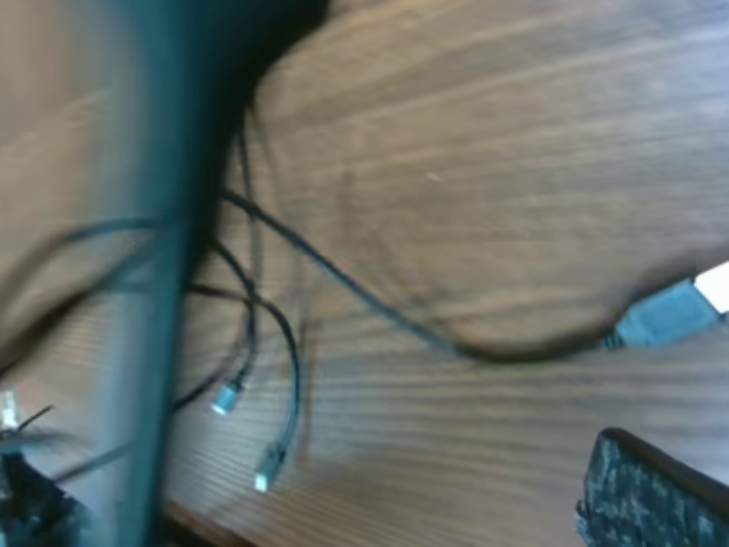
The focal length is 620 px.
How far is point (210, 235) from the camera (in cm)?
39.4
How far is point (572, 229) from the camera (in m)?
0.214
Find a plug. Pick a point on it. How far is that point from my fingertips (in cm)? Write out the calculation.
Where the fingertips would meet: at (289, 458), depth ≈ 9.5 cm
Plug: at (685, 308), depth ≈ 19.1 cm
Ahead = object depth - fingertip depth = 19.1 - 9.5 = 9.6 cm
Right of the fingertips ≈ 12.2 cm
Down from the fingertips ≈ -1.1 cm
Distance = √(ahead² + right² + down²) = √(9.6² + 12.2² + (-1.1)²) = 15.6 cm
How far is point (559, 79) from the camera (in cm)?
20.7
